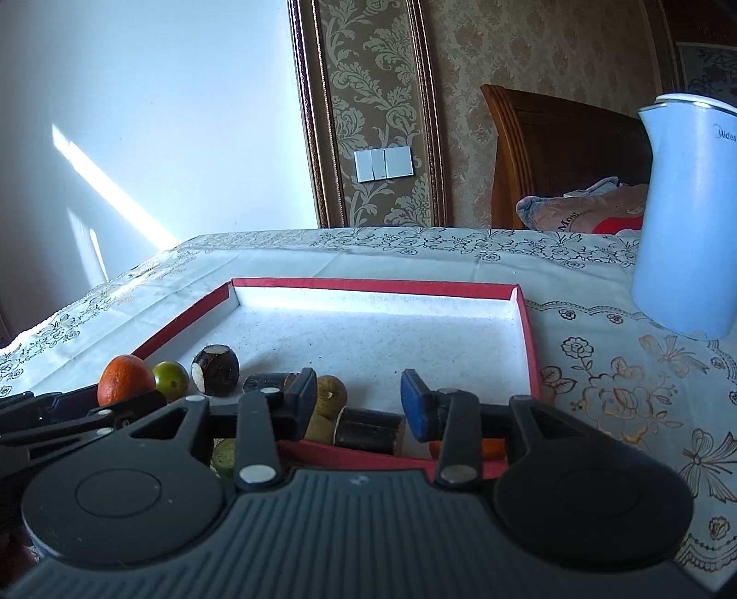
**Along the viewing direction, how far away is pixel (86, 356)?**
Around 0.327m

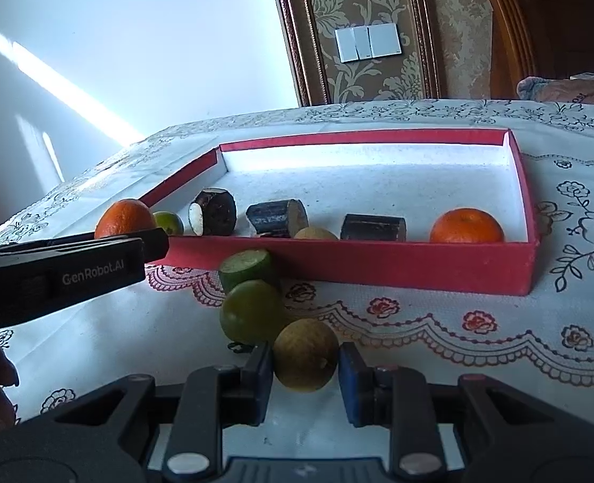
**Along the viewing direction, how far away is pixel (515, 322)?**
Around 0.175m

